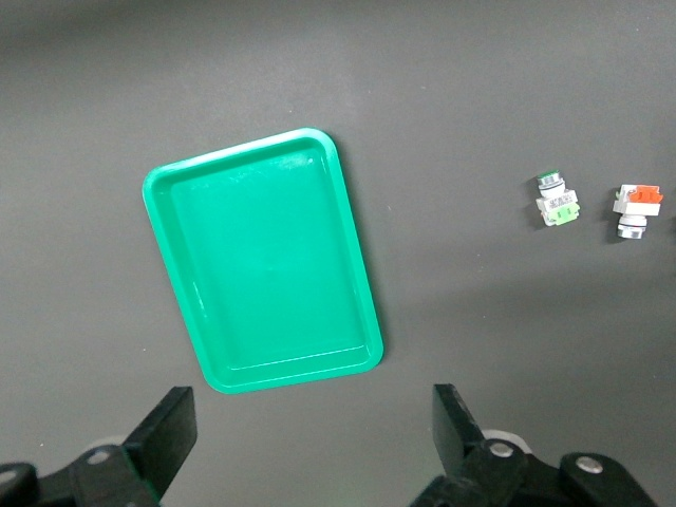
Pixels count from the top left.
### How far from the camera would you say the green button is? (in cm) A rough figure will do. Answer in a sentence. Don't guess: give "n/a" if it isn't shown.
That's 48cm.

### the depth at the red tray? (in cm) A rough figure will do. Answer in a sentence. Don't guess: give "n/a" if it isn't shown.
n/a

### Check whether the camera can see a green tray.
yes

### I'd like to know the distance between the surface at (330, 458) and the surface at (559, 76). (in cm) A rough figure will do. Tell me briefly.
Close to 61cm.

